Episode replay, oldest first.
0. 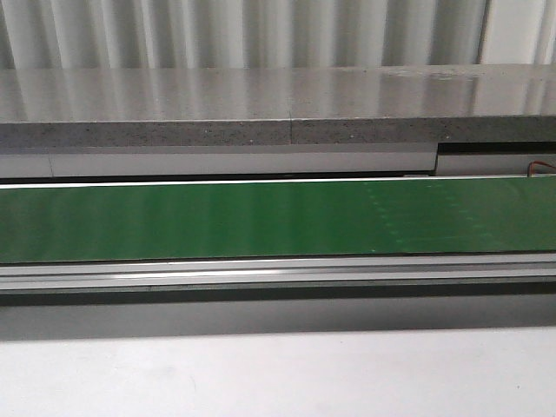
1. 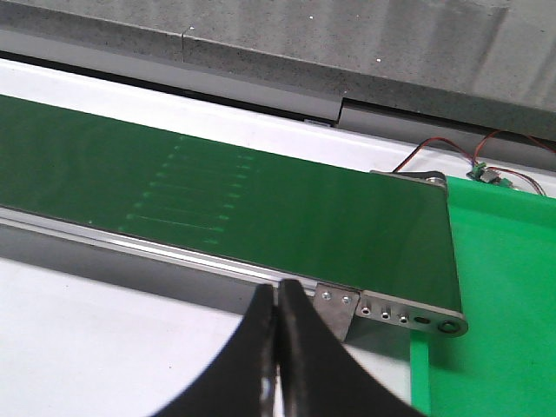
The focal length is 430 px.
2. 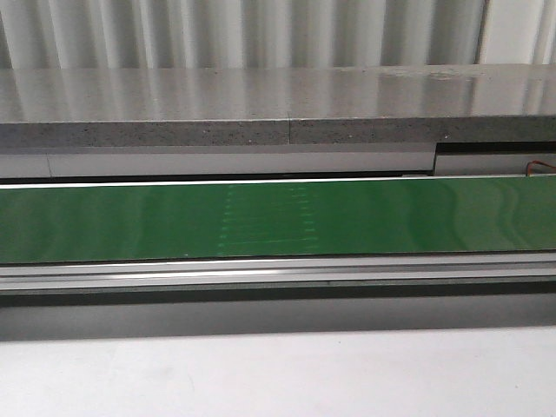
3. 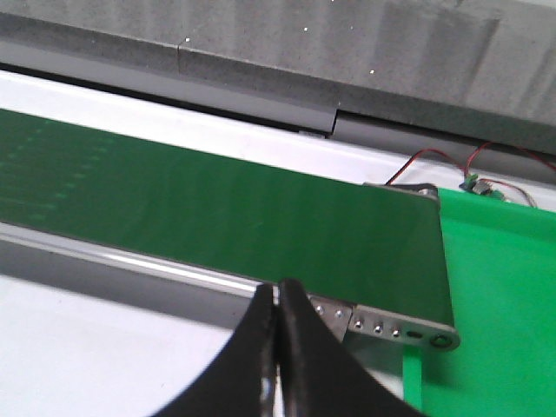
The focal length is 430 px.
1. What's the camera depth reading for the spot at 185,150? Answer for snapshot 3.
The spot at 185,150 is at a depth of 0.443 meters.
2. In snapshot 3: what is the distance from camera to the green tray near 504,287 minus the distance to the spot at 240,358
Taking the spot at 240,358 as the reference, the green tray near 504,287 is farther away by 0.364 meters.
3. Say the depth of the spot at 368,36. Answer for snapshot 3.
The spot at 368,36 sits 0.688 meters from the camera.
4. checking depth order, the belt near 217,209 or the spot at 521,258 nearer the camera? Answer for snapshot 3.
Of the belt near 217,209 and the spot at 521,258, the camera is closer to the belt near 217,209.
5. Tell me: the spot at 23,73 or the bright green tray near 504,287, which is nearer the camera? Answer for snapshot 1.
Of the spot at 23,73 and the bright green tray near 504,287, nearest the camera position is the bright green tray near 504,287.
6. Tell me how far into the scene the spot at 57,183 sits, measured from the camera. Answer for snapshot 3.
Seen from the camera, the spot at 57,183 lies at a depth of 0.383 meters.
